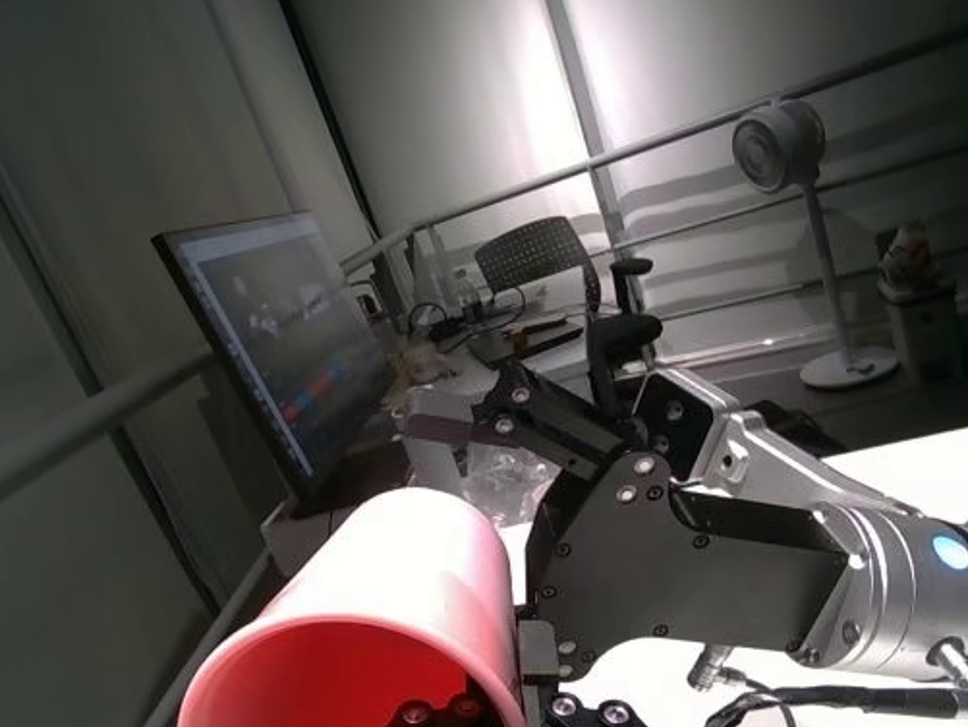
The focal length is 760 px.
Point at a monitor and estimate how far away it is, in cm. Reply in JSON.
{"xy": [271, 345], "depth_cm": 105.2}
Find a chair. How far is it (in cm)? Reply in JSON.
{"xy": [534, 265], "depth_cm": 288.3}
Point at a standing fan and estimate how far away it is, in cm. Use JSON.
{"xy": [781, 153], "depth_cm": 243.3}
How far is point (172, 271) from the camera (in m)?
0.894
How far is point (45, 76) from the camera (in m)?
1.373
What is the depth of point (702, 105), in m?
2.895
